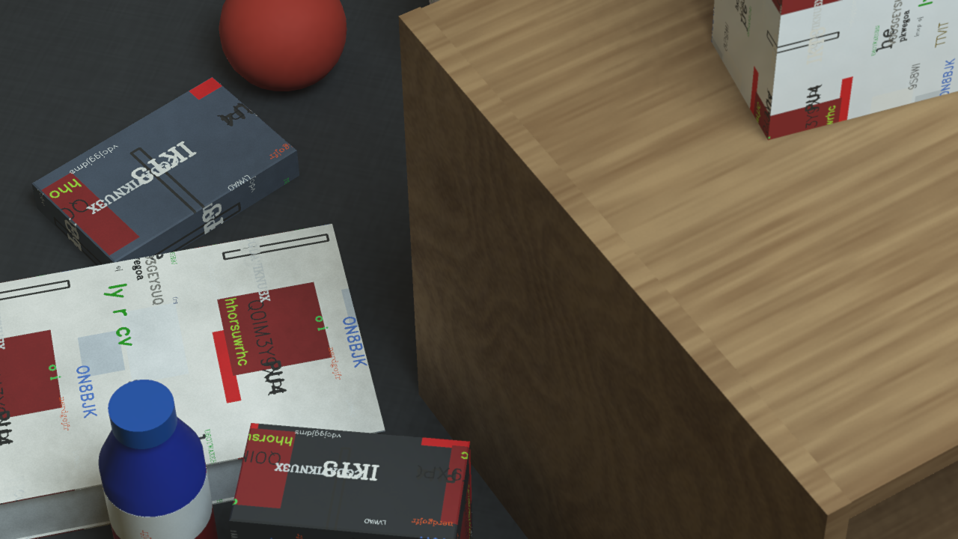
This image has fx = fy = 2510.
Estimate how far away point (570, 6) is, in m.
1.102
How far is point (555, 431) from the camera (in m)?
1.141
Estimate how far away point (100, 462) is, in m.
1.160
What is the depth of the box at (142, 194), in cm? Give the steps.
Physical size ≈ 12.7 cm
Edges: (68, 238), (264, 123)
Size in pixels = √((264 - 68)² + (238 - 123)²) = 227 px
Depth = focal length · physical size / size in pixels = 2510 · 12.7 / 227 = 140.4 cm
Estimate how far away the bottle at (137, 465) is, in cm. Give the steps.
Physical size ≈ 4.8 cm
Edges: (99, 472), (203, 455)
Size in pixels = √((203 - 99)² + (472 - 455)²) = 105 px
Depth = focal length · physical size / size in pixels = 2510 · 4.8 / 105 = 114.7 cm
